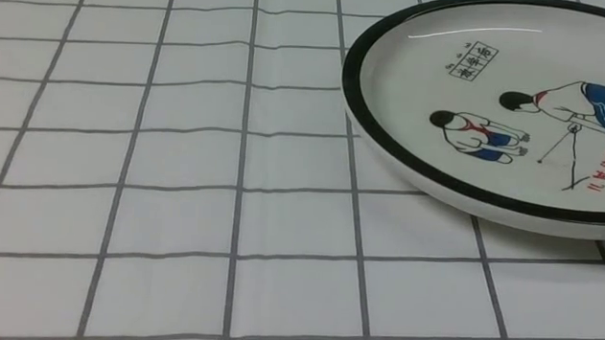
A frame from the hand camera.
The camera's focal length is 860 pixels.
| the spot at pixel <143, 121> camera distance | 390 millimetres |
| line length the spot at pixel <35, 82> to the spot at pixel <392, 246> | 192 millimetres |
| estimated 3D distance, the spot at pixel <104, 238> to the spot at pixel <316, 318> | 87 millimetres |
| the spot at pixel <184, 203> depth (from camera) | 345 millimetres |
| the spot at pixel <35, 82> depth from viewpoint | 413 millimetres |
